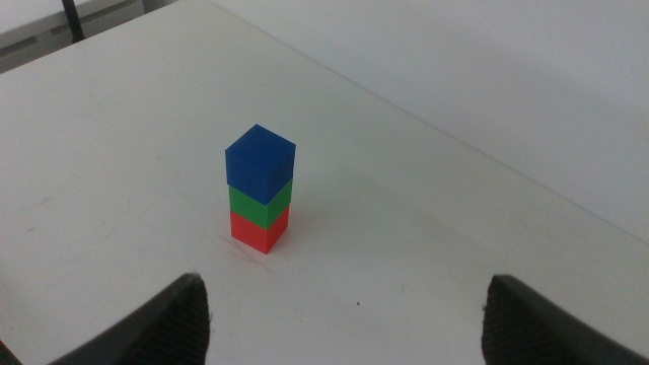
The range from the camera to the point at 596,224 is 64.3 cm.
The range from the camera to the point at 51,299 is 47.2 cm.
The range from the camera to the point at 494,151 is 70.6 cm.
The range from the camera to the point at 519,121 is 65.3 cm.
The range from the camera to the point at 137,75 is 70.8 cm.
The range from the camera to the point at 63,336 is 45.0 cm.
